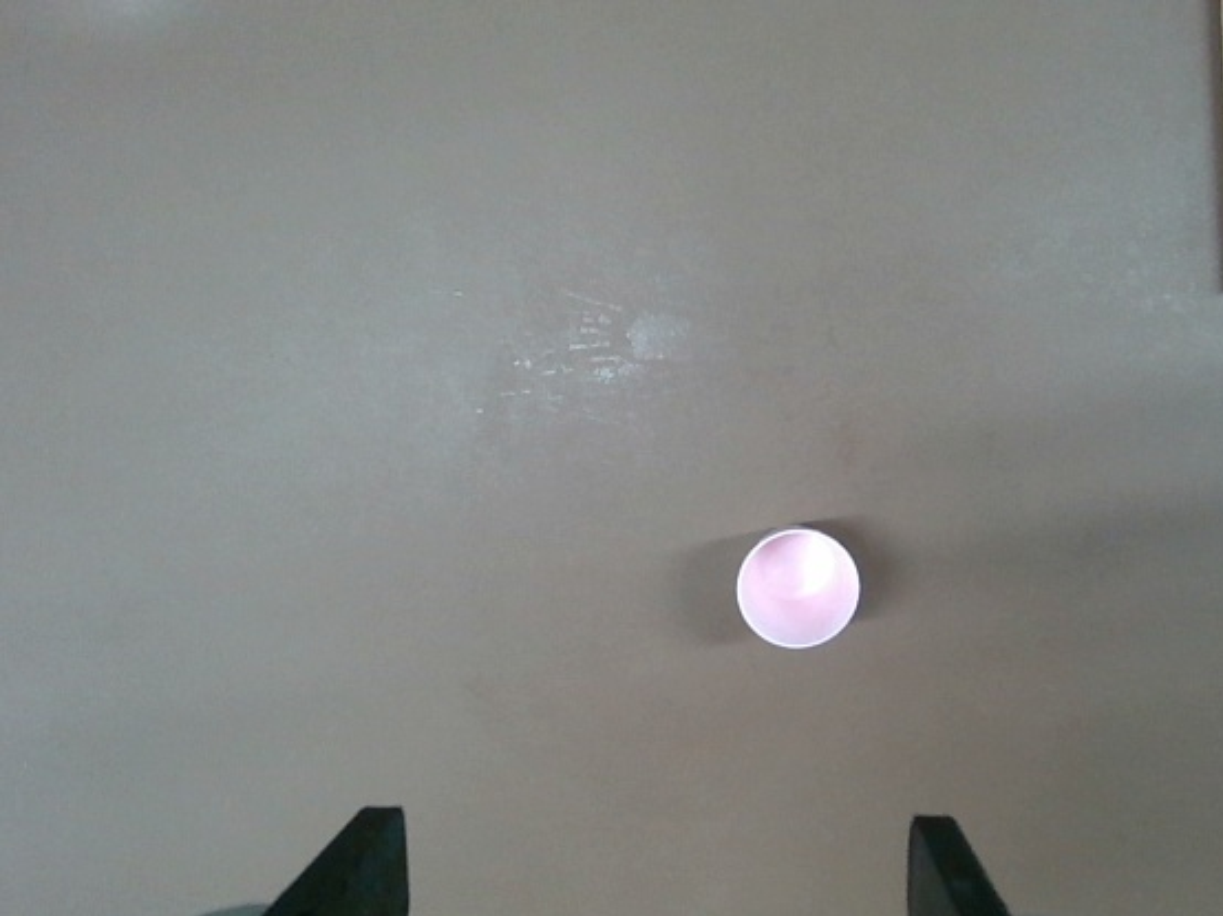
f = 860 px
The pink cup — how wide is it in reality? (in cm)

A grasp on the pink cup requires a jaw opening of about 8.4 cm.

